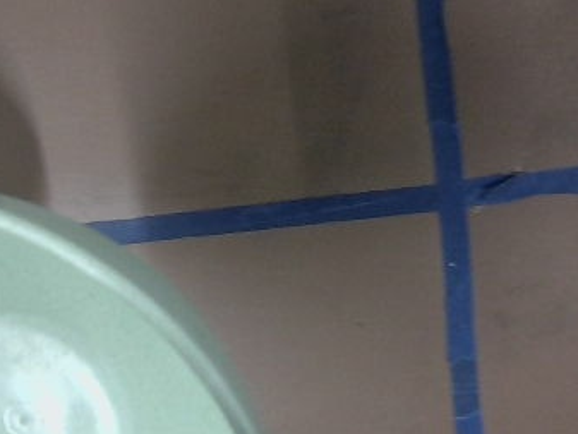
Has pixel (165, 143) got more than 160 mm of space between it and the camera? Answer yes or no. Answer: Yes
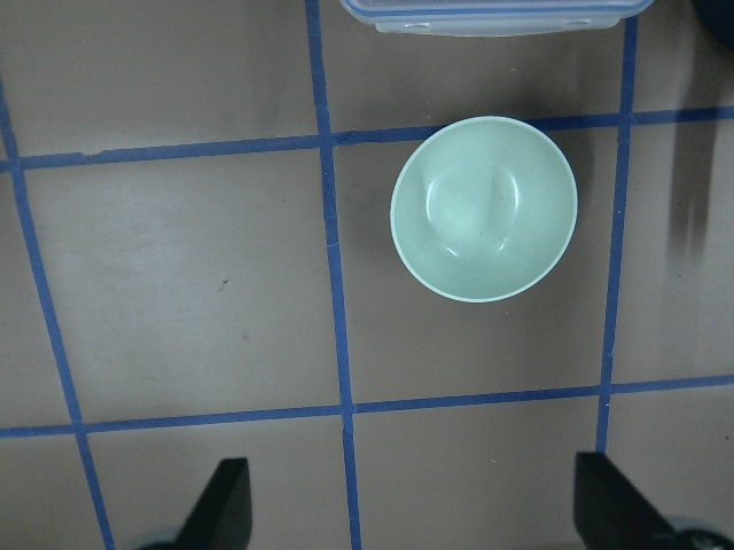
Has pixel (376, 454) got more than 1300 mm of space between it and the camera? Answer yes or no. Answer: No
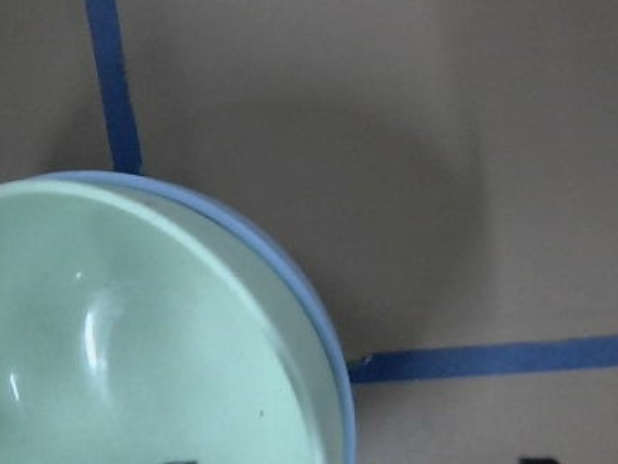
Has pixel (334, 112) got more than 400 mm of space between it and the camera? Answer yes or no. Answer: No
